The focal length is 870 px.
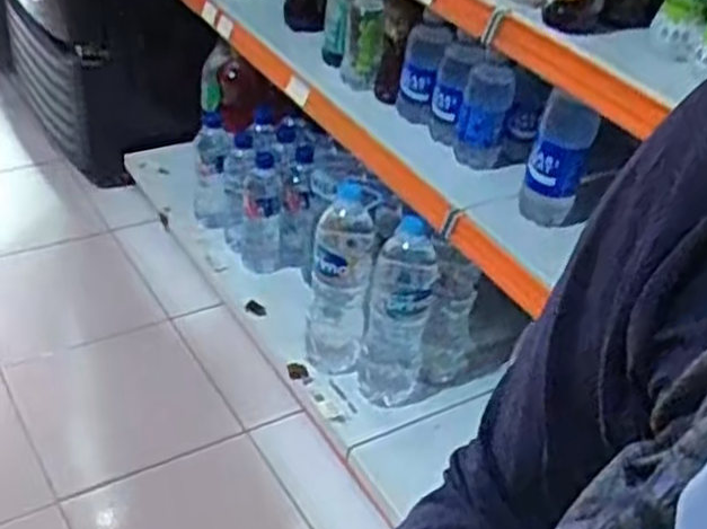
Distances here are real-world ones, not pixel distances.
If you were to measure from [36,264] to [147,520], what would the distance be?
1.720 feet

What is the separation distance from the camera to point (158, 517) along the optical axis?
54.38 inches

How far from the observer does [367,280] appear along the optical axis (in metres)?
1.243

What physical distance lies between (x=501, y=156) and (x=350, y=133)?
0.803ft

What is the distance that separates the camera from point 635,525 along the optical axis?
23.0cm

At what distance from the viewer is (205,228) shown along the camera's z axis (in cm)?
164.5

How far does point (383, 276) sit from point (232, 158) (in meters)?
0.426

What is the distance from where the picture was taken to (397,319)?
1.195 m

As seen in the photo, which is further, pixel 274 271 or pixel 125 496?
pixel 274 271

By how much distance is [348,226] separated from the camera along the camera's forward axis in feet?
4.143

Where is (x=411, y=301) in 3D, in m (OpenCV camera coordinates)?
(0.079, 0.051, 1.190)

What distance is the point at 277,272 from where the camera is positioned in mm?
1542

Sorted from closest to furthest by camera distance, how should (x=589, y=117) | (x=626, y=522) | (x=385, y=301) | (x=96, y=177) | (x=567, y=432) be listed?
1. (x=626, y=522)
2. (x=567, y=432)
3. (x=589, y=117)
4. (x=385, y=301)
5. (x=96, y=177)

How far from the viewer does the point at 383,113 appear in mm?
1265

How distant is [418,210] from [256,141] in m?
0.331

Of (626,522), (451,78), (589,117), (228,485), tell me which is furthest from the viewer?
(228,485)

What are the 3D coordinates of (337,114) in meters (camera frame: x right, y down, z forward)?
(-0.023, -0.216, 1.258)

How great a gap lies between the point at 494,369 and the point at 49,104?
106.0cm

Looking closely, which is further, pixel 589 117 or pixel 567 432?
pixel 589 117

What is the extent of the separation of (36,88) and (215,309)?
1.941 feet

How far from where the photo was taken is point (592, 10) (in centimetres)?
85.1

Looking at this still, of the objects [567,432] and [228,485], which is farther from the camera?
[228,485]

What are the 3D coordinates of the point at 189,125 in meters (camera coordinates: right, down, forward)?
(-0.445, -0.377, 2.363)
